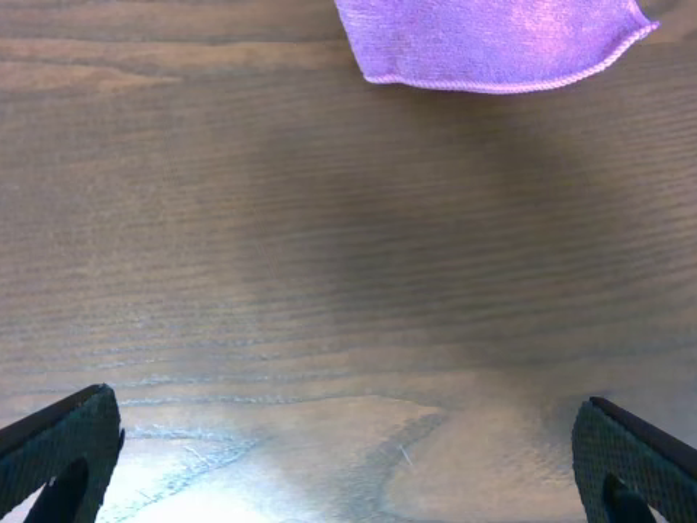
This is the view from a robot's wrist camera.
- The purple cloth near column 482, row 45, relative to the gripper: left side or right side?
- Easy: right.
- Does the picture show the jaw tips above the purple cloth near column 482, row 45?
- No.
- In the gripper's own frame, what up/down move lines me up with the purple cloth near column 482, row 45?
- It's 7.1 cm up in the gripper's frame.
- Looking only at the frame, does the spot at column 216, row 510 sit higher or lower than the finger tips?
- The spot at column 216, row 510 is lower in the frame.
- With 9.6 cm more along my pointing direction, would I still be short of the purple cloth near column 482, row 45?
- yes
